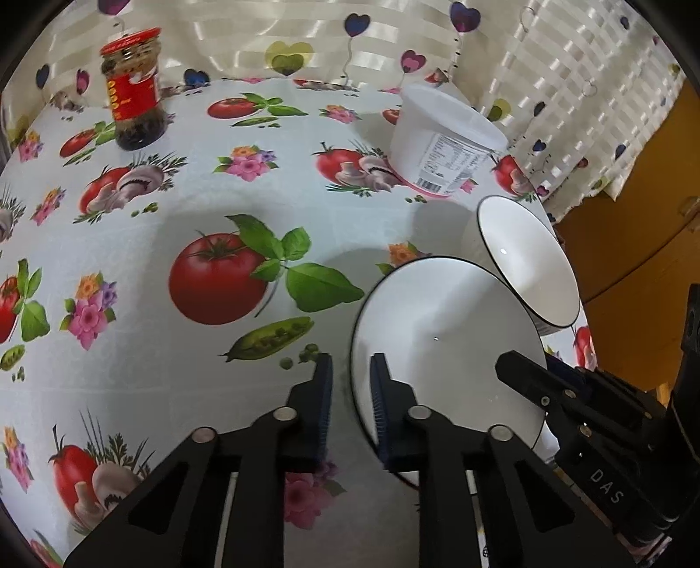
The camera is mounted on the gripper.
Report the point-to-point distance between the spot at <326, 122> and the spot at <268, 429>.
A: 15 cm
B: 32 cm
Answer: B
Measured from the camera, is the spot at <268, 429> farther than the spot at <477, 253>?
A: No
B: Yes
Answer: A
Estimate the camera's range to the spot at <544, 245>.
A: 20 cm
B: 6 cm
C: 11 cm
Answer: A
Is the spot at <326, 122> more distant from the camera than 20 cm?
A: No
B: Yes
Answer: B
